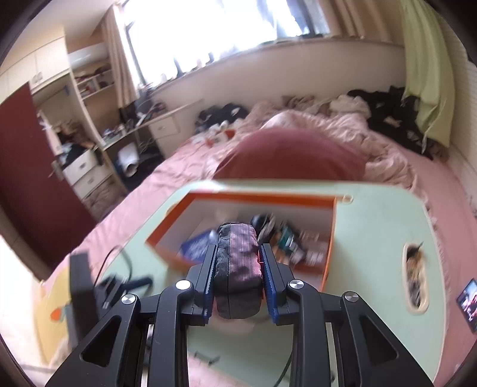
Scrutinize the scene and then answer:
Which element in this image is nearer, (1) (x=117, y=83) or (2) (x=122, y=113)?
(1) (x=117, y=83)

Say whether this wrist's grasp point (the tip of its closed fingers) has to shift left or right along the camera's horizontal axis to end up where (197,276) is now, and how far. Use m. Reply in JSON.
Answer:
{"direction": "left", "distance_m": 0.023}

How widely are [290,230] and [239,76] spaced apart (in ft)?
4.762

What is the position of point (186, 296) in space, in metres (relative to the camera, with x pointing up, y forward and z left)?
(-0.042, 0.073, 0.023)

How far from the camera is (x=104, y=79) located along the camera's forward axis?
1.567 m

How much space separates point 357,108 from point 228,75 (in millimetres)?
1037

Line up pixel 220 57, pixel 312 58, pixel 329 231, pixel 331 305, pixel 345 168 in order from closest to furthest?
pixel 331 305 < pixel 329 231 < pixel 345 168 < pixel 312 58 < pixel 220 57

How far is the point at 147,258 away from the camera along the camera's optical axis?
0.311 metres

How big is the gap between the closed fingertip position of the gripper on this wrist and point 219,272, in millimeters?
36

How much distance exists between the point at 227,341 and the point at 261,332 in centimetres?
4.2

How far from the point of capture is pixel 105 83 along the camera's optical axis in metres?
1.583

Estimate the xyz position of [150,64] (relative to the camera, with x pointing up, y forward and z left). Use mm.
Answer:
(1592, 1489, 1008)

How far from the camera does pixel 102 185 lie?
1635mm

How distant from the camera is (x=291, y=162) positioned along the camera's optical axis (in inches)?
14.31

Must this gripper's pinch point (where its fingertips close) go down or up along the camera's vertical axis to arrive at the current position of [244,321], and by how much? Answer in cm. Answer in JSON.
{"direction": "down", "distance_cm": 10.3}

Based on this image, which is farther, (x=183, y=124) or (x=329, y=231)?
(x=183, y=124)

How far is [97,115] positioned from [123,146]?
57.4 centimetres

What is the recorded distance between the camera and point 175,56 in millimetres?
1345

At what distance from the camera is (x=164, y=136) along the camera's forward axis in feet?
4.908

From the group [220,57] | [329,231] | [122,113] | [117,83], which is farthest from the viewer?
[122,113]

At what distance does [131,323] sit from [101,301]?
0.697 ft

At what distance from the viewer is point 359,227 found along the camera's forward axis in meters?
0.234

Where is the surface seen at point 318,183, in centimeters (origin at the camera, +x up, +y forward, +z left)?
(3.8, 34.2, -15.9)

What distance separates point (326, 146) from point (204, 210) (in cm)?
29.8

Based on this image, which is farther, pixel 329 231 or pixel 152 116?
pixel 152 116

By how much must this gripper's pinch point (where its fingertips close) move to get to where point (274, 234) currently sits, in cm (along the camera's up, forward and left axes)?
(-0.5, 10.3, -4.5)

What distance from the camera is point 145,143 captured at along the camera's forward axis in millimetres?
1760
